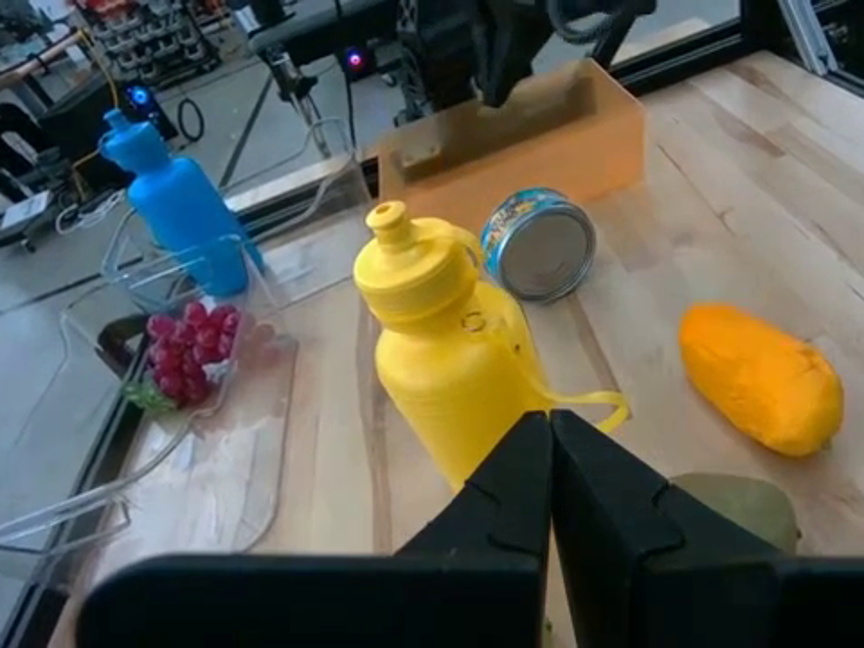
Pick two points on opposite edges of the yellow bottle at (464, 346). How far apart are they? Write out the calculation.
Physical span: about 7.2 cm
Edges: (397, 408), (515, 300)
Span in the image = sqrt((515 - 397)^2 + (408 - 300)^2) = 160 px
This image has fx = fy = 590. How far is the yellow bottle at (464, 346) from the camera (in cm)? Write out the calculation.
Depth = focal length * physical span / span in the image = 590 * 7.2 / 160 = 26.6 cm
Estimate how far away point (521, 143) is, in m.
0.668
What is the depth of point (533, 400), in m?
0.268
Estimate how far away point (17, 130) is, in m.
3.752
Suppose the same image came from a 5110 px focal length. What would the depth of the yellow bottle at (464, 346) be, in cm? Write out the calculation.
Depth = focal length * physical span / span in the image = 5110 * 7.2 / 160 = 229.9 cm
